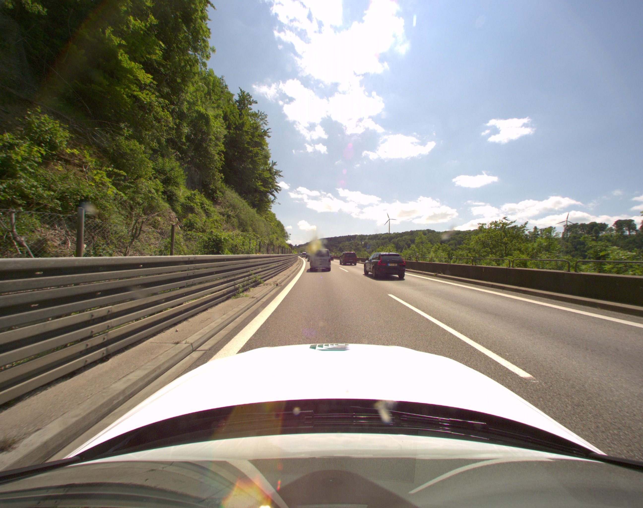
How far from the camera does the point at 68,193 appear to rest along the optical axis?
25.7 ft

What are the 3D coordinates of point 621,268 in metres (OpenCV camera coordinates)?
(17.51, 0.90, 14.24)

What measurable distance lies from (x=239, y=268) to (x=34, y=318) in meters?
6.08

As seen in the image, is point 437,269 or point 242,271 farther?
point 437,269

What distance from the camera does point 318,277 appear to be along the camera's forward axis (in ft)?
50.8

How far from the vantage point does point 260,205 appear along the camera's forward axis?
42909 mm

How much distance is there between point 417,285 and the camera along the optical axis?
11.6 m

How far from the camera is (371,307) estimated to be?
6.75 meters

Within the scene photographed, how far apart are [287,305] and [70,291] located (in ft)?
16.0

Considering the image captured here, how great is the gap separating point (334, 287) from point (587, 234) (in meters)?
18.0

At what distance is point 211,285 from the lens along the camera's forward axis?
632 centimetres

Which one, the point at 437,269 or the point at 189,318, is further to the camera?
the point at 437,269

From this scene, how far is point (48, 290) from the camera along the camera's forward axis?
249 cm

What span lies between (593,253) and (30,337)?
23.4 m

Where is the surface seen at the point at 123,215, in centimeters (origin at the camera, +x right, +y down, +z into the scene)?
(-840, -153, 999)

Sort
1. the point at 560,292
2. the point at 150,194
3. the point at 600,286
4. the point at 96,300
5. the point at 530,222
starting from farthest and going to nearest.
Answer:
the point at 530,222 → the point at 150,194 → the point at 560,292 → the point at 600,286 → the point at 96,300

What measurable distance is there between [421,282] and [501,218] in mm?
19400

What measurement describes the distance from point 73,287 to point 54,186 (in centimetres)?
798

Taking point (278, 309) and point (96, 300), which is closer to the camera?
point (96, 300)

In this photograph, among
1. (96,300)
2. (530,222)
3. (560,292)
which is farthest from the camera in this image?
(530,222)

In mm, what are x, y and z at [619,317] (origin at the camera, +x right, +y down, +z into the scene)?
(6761, 1482, 5544)

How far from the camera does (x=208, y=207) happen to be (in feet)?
60.6

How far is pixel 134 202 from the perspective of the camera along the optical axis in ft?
35.3
